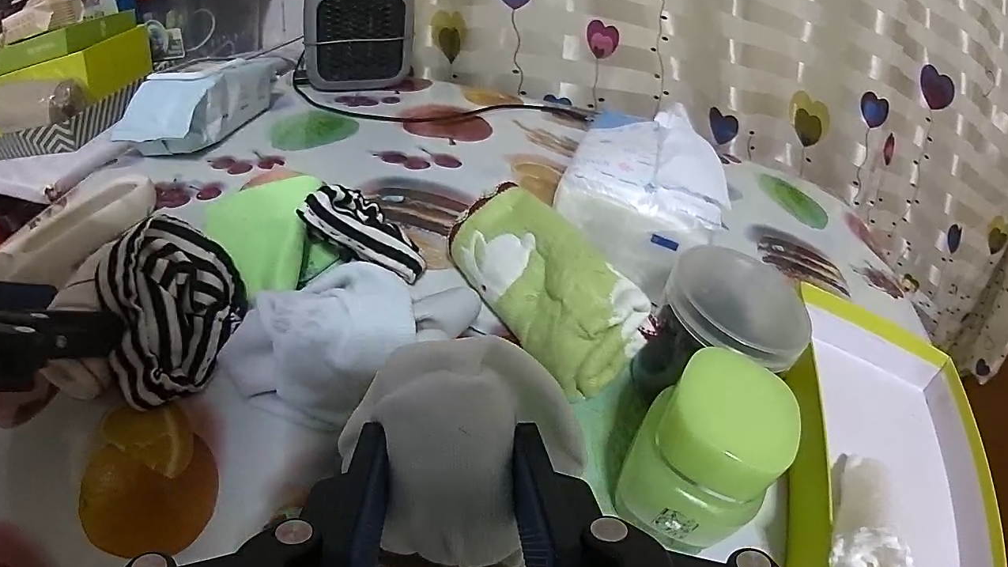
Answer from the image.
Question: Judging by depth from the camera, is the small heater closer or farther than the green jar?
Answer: Farther

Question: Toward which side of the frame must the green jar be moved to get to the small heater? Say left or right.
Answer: Left

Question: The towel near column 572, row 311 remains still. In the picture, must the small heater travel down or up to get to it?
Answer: Down

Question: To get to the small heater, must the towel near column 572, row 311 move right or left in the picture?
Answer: Left

